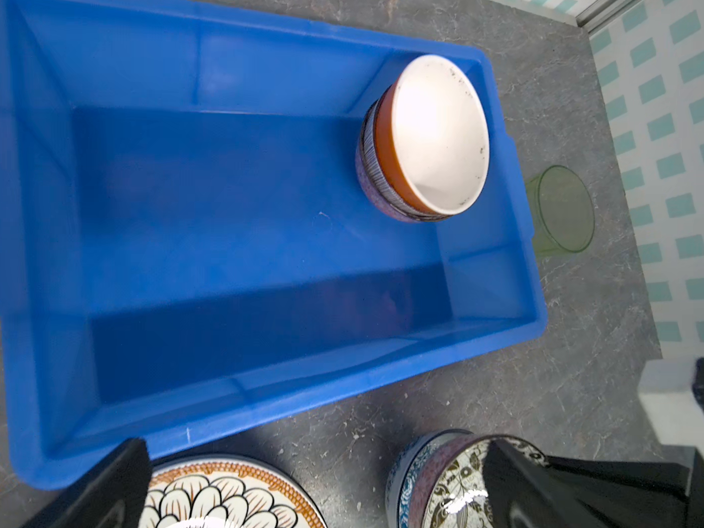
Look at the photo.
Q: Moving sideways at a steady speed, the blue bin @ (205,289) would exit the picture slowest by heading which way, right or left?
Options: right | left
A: right
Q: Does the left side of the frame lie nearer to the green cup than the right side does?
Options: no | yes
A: no
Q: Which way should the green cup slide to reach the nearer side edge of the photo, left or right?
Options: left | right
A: right
